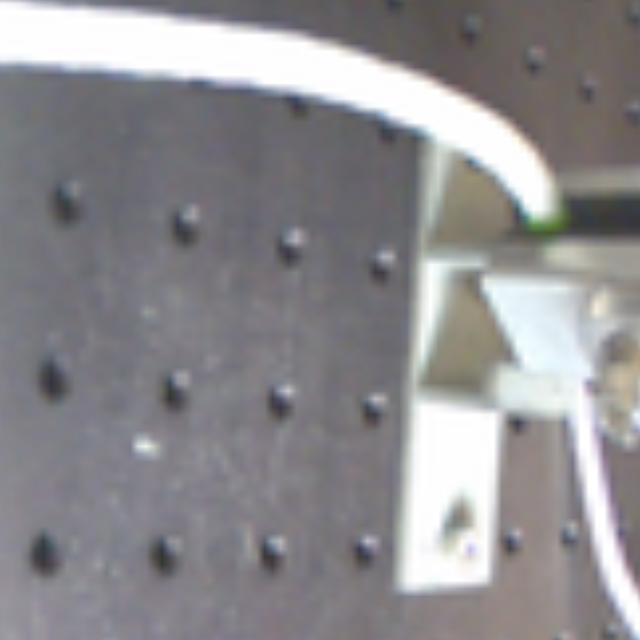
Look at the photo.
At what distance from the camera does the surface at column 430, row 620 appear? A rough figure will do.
20 centimeters
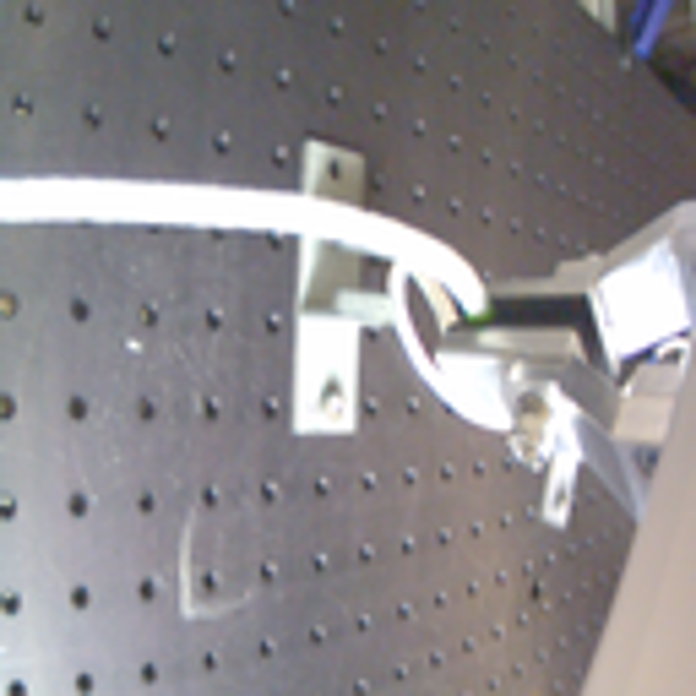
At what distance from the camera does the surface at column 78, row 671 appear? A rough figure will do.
17 centimeters
